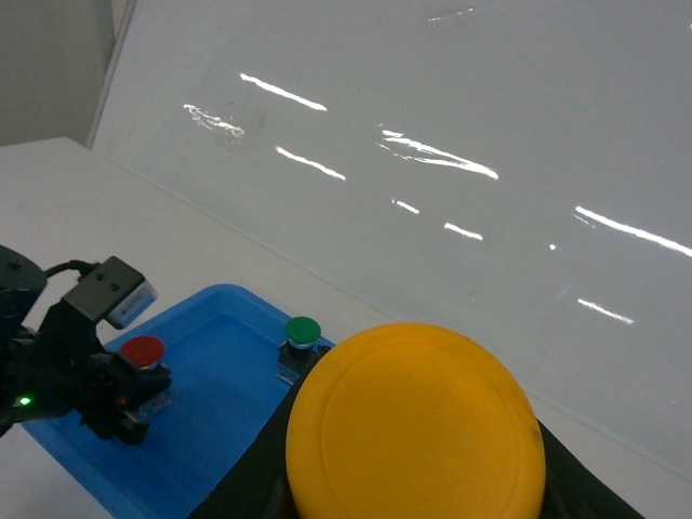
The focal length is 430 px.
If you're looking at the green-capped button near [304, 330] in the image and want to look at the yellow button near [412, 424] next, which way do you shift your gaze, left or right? Right.
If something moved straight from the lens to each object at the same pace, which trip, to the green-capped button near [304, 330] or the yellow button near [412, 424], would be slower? The green-capped button.
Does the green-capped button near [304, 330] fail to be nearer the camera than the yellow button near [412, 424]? Yes.
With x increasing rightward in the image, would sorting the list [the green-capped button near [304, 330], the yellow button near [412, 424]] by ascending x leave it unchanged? Yes.
